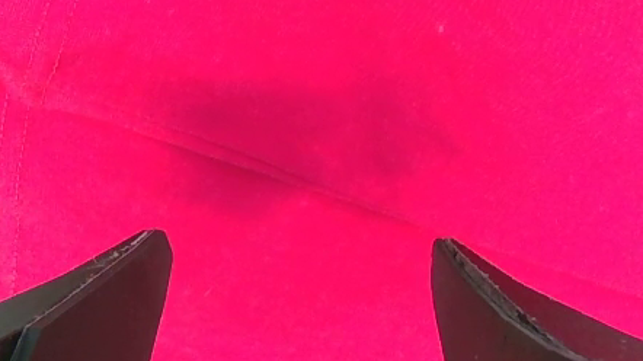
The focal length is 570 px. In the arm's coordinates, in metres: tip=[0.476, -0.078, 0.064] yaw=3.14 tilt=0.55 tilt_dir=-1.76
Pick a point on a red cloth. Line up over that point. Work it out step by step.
Red cloth: pixel (309, 53)
Spot straight below the gripper: (289, 190)
Error right in the image ≈ 0.007 m
Error up in the image ≈ 0.045 m
Image right, in the arm's axes = (cos(yaw), sin(yaw)) = (cos(3.14), sin(3.14)) = (-1.000, 0.002)
Image up, in the arm's axes = (-sin(yaw), cos(yaw)) = (-0.002, -1.000)
Move = error right * image right + error up * image up = 0.007 * (-1.000, 0.002) + 0.045 * (-0.002, -1.000) = (-0.007, -0.045) m
Goal = tip + move = (0.476, -0.078) + (-0.007, -0.045) = (0.469, -0.123) m
Length of the move = sqrt((-0.007)^2 + (-0.045)^2) = 0.046 m
Already lined up (within 0.02 m)? 0.046 >= 0.02, so no
